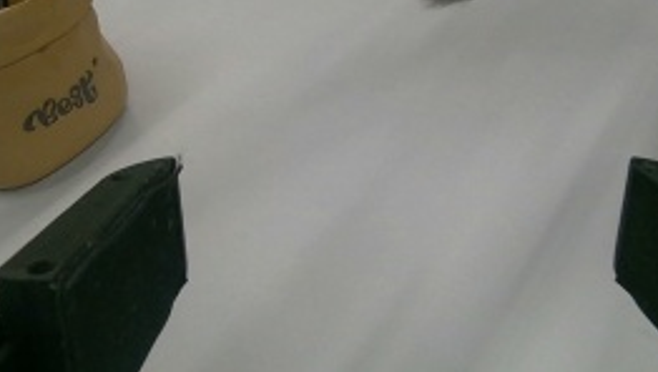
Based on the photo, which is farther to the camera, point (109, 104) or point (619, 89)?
point (619, 89)

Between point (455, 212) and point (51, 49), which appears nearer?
point (51, 49)

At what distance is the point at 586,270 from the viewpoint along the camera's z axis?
0.700ft

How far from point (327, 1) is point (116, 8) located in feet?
0.402

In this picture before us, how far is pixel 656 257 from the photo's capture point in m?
0.083

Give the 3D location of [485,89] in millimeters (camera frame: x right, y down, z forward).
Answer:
(81, -50, 276)

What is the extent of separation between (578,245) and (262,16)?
20.7 centimetres

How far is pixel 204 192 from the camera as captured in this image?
0.235 metres

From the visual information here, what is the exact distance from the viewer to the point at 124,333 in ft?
0.255

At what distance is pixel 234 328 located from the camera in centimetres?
19.9

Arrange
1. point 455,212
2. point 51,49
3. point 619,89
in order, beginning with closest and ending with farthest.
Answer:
point 51,49 → point 455,212 → point 619,89

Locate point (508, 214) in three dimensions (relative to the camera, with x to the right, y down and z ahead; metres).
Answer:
(0.076, 0.012, 0.229)

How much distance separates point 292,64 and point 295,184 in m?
0.080

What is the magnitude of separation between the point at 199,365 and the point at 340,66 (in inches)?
6.46

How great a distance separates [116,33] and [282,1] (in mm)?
95

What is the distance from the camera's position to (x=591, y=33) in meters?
0.304

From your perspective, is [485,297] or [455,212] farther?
[455,212]

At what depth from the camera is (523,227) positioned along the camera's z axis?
0.226 meters

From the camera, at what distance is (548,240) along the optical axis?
0.727 feet

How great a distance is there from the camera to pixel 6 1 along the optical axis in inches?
8.73

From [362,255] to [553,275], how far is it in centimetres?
7.5

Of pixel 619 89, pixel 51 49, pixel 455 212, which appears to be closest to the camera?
pixel 51 49

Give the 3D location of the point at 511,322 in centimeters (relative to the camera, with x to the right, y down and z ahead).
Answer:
(6.7, 5.0, 20.0)
